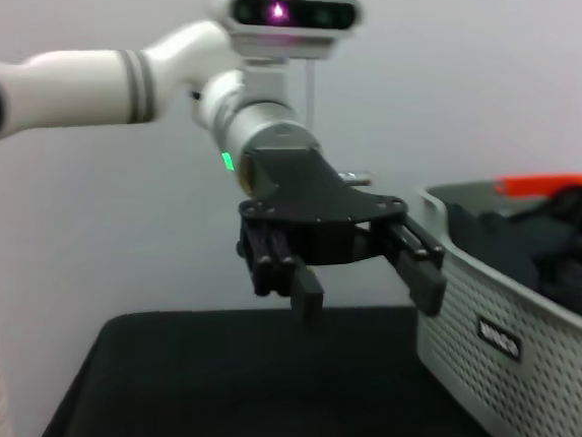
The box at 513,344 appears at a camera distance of 53.0 cm.
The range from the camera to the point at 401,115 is 79.1 cm.
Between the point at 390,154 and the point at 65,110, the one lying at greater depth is the point at 390,154.
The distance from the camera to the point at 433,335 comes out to 66.4 cm.
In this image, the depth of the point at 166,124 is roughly 75.8 cm.
